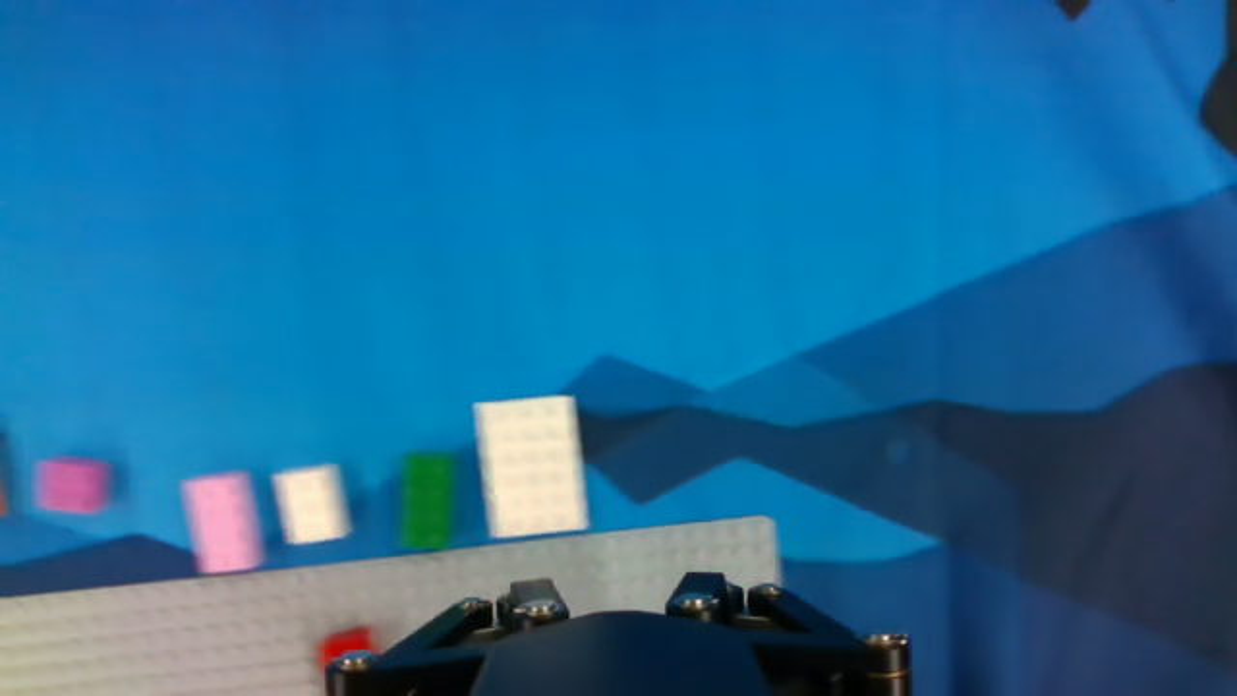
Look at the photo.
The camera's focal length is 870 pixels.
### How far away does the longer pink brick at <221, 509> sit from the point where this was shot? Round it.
The longer pink brick at <221, 509> sits about 30 centimetres away.

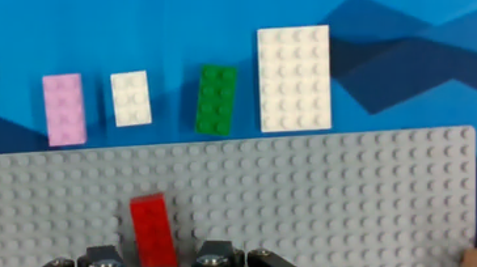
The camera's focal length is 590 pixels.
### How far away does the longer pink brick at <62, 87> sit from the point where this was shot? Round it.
The longer pink brick at <62, 87> sits about 27 centimetres away.

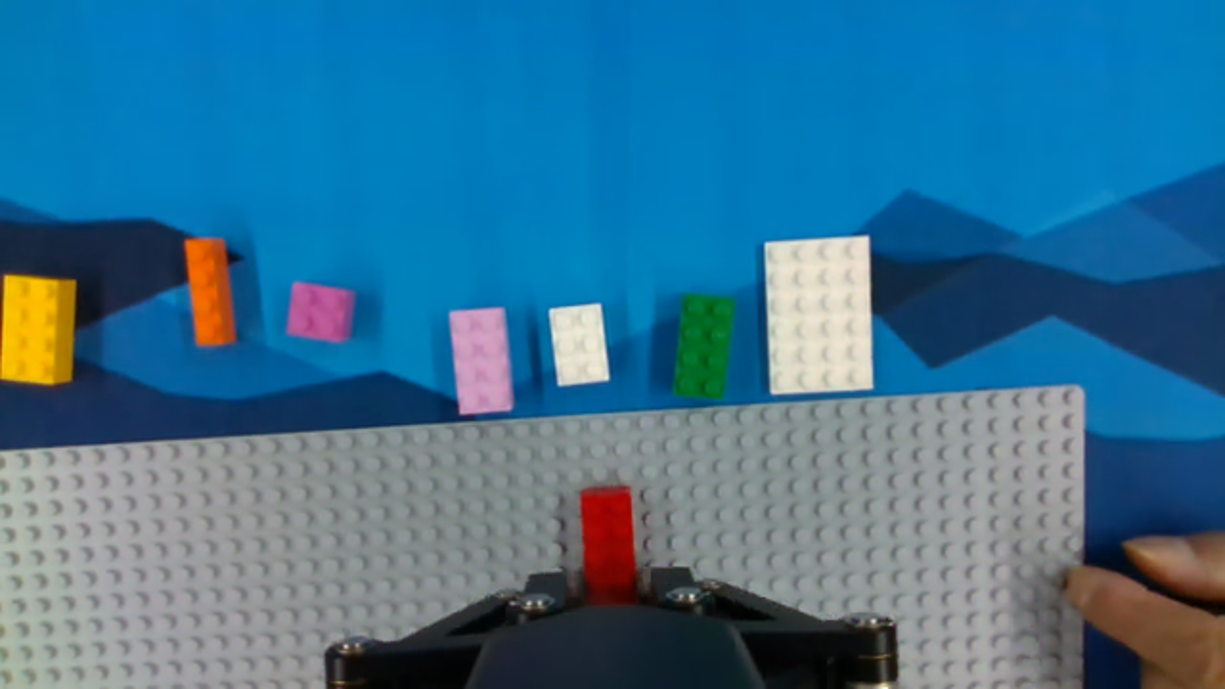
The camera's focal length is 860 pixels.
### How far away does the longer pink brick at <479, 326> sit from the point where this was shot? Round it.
The longer pink brick at <479, 326> sits about 27 centimetres away.

